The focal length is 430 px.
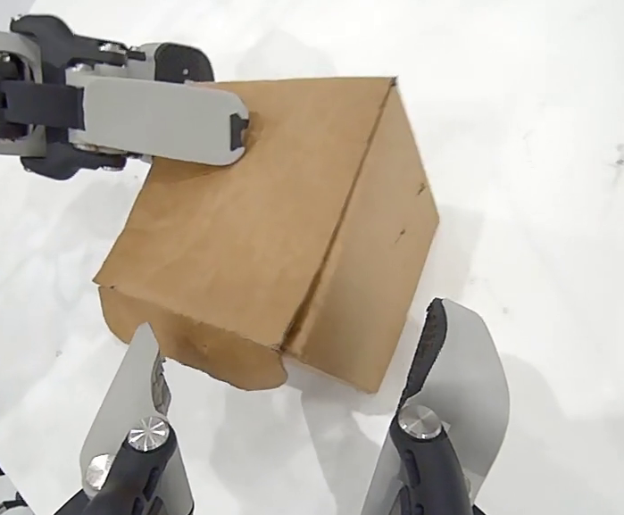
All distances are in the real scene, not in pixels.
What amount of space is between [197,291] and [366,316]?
0.175 feet

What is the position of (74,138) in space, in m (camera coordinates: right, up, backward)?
(-0.075, 0.036, -0.135)

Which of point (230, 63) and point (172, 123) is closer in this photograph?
point (172, 123)

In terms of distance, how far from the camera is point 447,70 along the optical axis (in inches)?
8.26

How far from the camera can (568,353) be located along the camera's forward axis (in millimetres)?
145

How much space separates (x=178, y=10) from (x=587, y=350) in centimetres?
34.3

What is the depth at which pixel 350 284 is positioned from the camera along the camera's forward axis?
0.124 m

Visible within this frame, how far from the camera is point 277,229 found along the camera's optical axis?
0.122 meters

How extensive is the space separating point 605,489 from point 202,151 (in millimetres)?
165

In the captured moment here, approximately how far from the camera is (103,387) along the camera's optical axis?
23.6cm

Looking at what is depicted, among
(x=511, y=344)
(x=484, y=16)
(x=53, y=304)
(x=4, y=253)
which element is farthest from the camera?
(x=4, y=253)

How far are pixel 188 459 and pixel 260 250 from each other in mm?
132

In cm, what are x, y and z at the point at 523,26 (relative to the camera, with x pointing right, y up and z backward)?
(9.1, 10.1, -20.1)

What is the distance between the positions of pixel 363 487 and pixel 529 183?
0.447ft

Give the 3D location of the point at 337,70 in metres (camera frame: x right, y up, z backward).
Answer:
(0.011, 0.097, -0.240)

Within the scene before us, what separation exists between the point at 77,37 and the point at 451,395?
0.491 ft

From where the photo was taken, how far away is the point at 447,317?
0.093 metres

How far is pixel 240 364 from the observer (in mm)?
118

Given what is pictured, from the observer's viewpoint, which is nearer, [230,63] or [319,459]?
[319,459]

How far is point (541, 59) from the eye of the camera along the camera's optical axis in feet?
0.628

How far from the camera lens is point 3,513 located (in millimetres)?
945

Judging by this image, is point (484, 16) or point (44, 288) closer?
point (484, 16)

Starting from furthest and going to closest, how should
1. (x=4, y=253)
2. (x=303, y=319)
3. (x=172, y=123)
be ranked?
(x=4, y=253), (x=172, y=123), (x=303, y=319)
